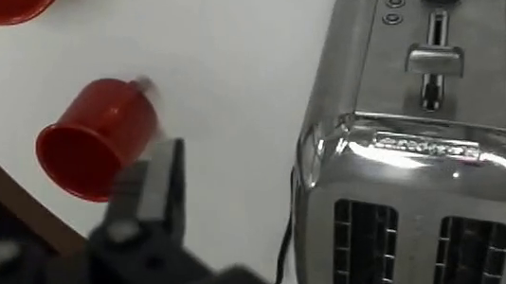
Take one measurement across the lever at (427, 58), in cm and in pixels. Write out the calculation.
Real size ≈ 3.2 cm
Opposite edges: (407, 57), (463, 62)
Apparent size = sqrt((463 - 407)^2 + (62 - 57)^2) = 56 px
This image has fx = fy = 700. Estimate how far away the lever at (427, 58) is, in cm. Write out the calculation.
Depth = focal length * real size / apparent size = 700 * 3.2 / 56 = 40.0 cm
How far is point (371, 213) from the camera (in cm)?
41.8
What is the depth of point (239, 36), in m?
0.598
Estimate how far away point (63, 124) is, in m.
0.615
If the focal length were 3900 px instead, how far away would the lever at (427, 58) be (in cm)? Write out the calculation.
Depth = focal length * real size / apparent size = 3900 * 3.2 / 56 = 222.9 cm
